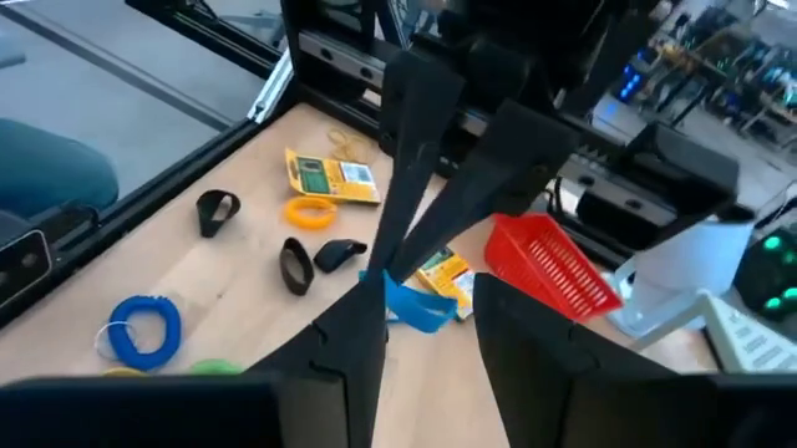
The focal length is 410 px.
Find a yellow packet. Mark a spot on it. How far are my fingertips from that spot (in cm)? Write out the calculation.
Where the fingertips would meet: at (435, 291), depth ≈ 10.9 cm
Yellow packet: at (333, 179), depth ≈ 48.4 cm
Forward = object depth - fingertip depth = 48.4 - 10.9 = 37.5 cm
Right of the fingertips ≈ -8.6 cm
Down from the fingertips ≈ -7.0 cm
Straight-line distance = sqrt(forward^2 + right^2 + down^2) = sqrt(37.5^2 + (-8.6)^2 + (-7.0)^2) = 39.1 cm
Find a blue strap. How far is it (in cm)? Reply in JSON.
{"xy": [142, 304], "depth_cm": 29.1}
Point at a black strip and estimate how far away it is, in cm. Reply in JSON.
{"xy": [183, 110], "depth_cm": 171.1}
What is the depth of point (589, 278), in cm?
50.3
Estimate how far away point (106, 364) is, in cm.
26.2
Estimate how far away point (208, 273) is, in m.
0.34
